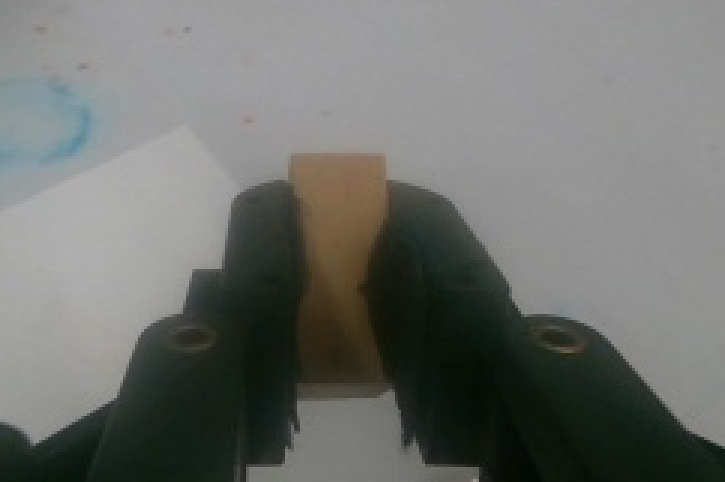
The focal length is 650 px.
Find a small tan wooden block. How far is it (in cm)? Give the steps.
Location: (340, 181)
Endpoints: (338, 157), (338, 396)
Size in the image = 396 - 157 = 239 px
Actual size ≈ 3.7 cm
Depth = focal length * actual size / size in the image = 650 * 3.7 / 239 = 10.1 cm
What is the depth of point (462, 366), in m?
0.077
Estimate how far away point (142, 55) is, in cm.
27.4
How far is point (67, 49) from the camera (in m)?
0.271
